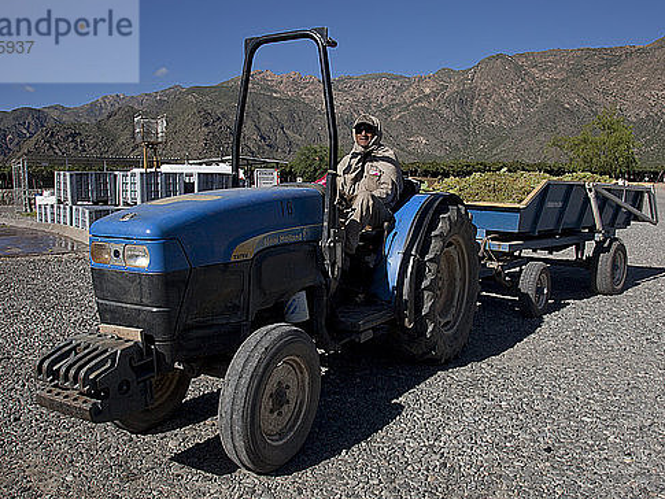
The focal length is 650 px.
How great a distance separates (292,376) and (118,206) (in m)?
13.0

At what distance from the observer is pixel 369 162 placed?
5155 mm

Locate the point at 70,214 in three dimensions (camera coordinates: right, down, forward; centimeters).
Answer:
(-678, -90, 1703)

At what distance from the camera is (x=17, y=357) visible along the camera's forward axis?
225 inches

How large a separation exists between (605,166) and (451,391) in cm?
4964

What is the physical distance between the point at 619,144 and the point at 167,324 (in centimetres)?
5311

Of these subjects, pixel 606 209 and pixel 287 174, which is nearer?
pixel 606 209

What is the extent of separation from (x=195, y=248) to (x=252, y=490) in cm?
131

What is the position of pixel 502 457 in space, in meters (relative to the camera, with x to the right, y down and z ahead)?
(1.00, 1.22, 3.81)

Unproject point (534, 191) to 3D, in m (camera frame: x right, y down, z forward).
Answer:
(2.26, -0.65, 7.26)

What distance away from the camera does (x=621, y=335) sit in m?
6.49

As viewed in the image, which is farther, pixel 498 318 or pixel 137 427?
pixel 498 318

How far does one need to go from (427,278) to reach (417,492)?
185 centimetres

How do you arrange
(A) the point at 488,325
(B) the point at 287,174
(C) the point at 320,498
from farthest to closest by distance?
(B) the point at 287,174 → (A) the point at 488,325 → (C) the point at 320,498

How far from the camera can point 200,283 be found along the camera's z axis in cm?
344

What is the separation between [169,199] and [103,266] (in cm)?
67

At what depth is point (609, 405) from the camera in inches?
182

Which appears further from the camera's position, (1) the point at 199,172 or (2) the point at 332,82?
(1) the point at 199,172

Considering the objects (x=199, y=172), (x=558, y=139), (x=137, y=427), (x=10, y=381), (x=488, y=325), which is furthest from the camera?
(x=558, y=139)

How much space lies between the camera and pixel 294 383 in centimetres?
374

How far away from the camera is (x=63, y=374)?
319 centimetres

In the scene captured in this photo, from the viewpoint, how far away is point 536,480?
3.54m

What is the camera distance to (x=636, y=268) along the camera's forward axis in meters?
10.7
